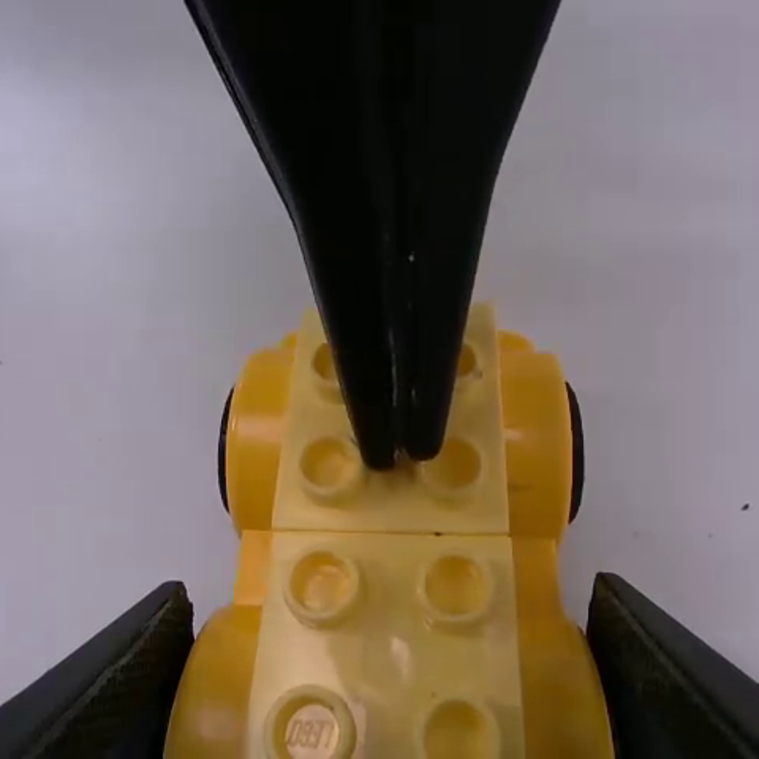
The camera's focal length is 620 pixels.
Measured along the approach axis, the fingertips are short of the black wheel at [573, 402] by 2.2cm.
Laterally, the black wheel at [573, 402] lies away from the gripper tips by 3.0cm right.
